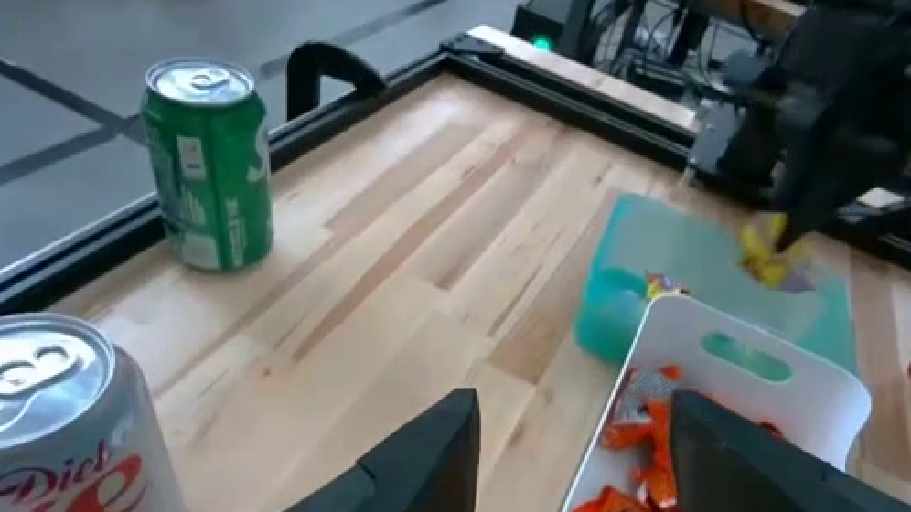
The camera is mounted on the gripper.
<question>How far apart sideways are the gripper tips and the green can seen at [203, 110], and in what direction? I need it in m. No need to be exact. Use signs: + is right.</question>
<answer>-0.18</answer>
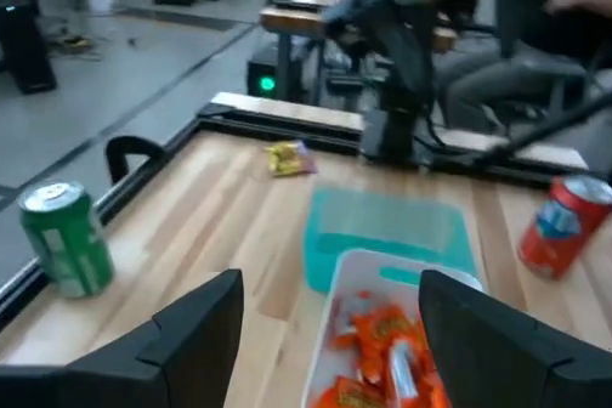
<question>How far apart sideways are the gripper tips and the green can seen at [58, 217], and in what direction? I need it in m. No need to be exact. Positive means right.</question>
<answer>-0.23</answer>
